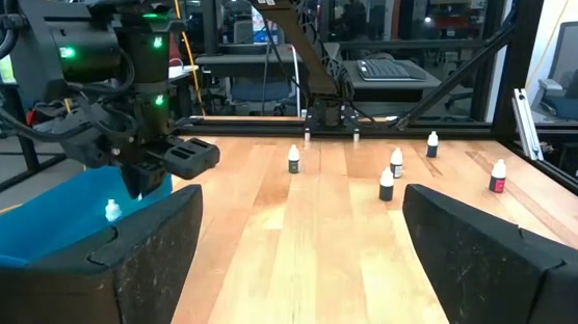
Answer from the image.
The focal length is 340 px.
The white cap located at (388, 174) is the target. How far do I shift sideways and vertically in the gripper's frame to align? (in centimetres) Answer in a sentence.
To center the white cap located at (388, 174) on the tool axis, the gripper moves 15.4 cm right and 16.2 cm down.
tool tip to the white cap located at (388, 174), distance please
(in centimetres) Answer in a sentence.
The white cap located at (388, 174) lies roughly 41.8 cm from the fingertips.
